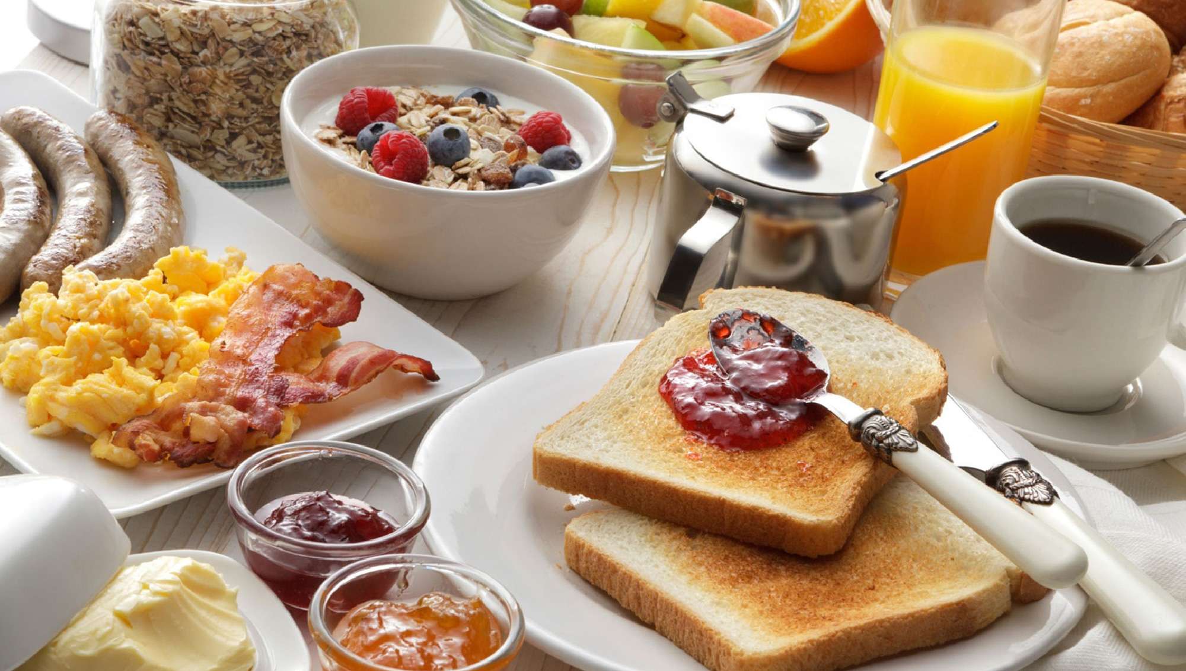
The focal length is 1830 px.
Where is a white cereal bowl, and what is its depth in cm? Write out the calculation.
Pixel: (427, 215)
Edges: (284, 146), (586, 207)
Apparent size = √((586 − 284)² + (207 − 146)²) = 308 px
Real size ≈ 12.0 cm
Depth = focal length × real size / apparent size = 1830 × 12.0 / 308 = 71.3 cm
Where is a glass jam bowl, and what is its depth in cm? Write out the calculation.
Pixel: (309, 478)
Edges: (236, 530), (423, 485)
Apparent size = √((423 − 236)² + (530 − 485)²) = 192 px
Real size ≈ 5.9 cm
Depth = focal length × real size / apparent size = 1830 × 5.9 / 192 = 56.2 cm
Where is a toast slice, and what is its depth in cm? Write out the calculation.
Pixel: (753, 480)
Edges: (536, 473), (945, 388)
Apparent size = √((945 − 536)² + (473 − 388)²) = 418 px
Real size ≈ 13.8 cm
Depth = focal length × real size / apparent size = 1830 × 13.8 / 418 = 60.4 cm
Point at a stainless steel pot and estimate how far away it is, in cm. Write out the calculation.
Pixel: (771, 198)
Edges: (662, 191), (899, 207)
Apparent size = √((899 − 662)² + (207 − 191)²) = 238 px
Real size ≈ 9.0 cm
Depth = focal length × real size / apparent size = 1830 × 9.0 / 238 = 69.2 cm
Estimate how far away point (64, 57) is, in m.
0.893
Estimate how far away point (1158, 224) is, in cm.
66.3
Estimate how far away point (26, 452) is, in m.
0.594
